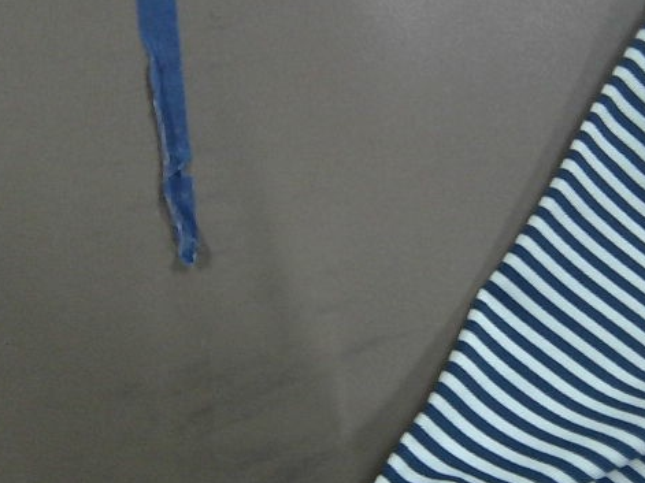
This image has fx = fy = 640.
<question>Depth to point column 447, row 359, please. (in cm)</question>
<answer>17.6</answer>
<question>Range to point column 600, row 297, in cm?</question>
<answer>17.9</answer>
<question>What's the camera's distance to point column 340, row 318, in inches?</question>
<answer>6.8</answer>
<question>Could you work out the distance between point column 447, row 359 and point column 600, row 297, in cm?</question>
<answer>4.8</answer>
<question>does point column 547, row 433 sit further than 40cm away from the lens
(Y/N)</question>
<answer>N</answer>
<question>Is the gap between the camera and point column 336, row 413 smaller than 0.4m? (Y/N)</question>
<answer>Y</answer>
